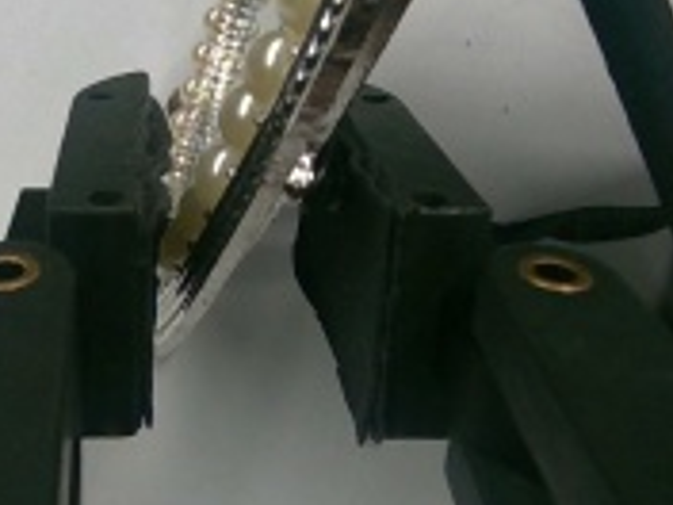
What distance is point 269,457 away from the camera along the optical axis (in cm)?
15.5

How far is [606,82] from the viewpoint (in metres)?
0.208

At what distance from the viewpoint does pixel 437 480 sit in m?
0.154

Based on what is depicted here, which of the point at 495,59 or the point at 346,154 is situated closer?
the point at 346,154

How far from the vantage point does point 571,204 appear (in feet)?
0.617

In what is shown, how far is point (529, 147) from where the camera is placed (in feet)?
0.644

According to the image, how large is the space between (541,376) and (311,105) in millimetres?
34

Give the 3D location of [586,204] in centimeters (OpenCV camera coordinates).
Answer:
(5.2, -1.1, 18.8)

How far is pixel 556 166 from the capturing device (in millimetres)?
194

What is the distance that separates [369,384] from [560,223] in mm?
105

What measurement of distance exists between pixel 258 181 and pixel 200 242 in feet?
0.041

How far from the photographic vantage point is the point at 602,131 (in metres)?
0.200

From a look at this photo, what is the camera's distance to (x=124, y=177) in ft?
0.281

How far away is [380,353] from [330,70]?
29mm

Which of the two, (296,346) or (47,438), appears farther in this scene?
(296,346)

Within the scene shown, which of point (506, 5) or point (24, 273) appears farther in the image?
point (506, 5)

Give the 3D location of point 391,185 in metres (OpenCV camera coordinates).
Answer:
(0.005, -0.007, 0.086)

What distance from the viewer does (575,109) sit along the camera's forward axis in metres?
0.203

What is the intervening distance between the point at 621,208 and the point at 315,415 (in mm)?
79

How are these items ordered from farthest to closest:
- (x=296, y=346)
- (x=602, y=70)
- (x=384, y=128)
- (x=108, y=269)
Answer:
(x=602, y=70)
(x=296, y=346)
(x=384, y=128)
(x=108, y=269)

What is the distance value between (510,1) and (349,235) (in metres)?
0.153

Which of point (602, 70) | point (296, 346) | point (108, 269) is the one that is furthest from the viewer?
point (602, 70)

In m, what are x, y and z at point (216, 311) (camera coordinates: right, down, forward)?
(-0.025, 0.012, 0.171)
